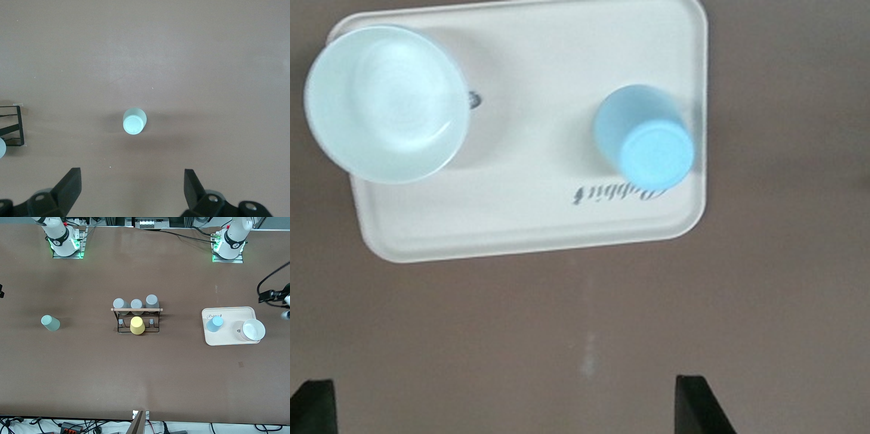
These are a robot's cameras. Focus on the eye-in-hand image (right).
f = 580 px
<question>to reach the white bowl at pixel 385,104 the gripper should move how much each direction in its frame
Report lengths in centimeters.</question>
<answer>left 11.8 centimeters, up 9.0 centimeters, forward 30.6 centimeters</answer>
